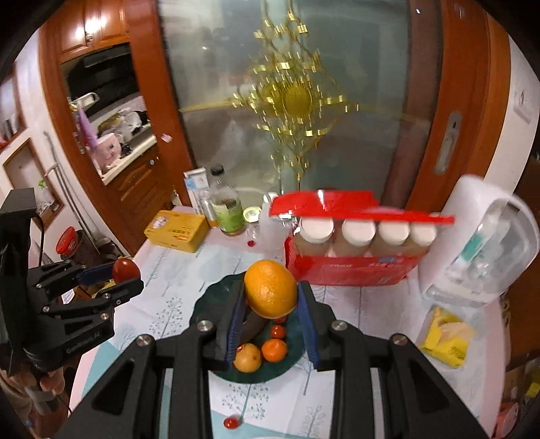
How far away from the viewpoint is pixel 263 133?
1.466ft

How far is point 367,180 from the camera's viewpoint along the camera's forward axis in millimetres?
455

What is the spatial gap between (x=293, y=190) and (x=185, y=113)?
35.2 cm

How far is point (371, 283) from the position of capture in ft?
1.31

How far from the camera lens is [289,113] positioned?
1.249 ft

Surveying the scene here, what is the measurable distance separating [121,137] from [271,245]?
131.0 cm

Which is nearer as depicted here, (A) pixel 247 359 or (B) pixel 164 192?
(A) pixel 247 359

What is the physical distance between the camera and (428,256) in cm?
35.7

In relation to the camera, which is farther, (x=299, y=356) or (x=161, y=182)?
(x=161, y=182)

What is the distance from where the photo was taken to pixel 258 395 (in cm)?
28.8

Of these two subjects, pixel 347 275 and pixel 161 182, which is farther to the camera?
pixel 161 182

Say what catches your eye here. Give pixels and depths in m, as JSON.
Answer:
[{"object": "plate", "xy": [209, 297], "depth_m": 0.414}, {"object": "orange", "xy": [270, 288], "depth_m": 0.104}, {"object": "mandarin", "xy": [275, 349], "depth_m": 0.315}, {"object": "yellow box", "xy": [177, 230], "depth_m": 0.518}, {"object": "yellowish fruit", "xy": [248, 357], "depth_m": 0.297}]

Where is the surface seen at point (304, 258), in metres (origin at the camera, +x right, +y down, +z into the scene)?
(0.055, 0.043, 0.334)

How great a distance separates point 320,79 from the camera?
30.9 centimetres

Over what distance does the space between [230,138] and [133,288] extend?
42.7 centimetres

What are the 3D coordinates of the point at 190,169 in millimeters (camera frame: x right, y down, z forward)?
(-232, -183, 544)

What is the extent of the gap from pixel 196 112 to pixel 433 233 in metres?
0.57

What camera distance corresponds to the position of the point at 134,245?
119.5 cm
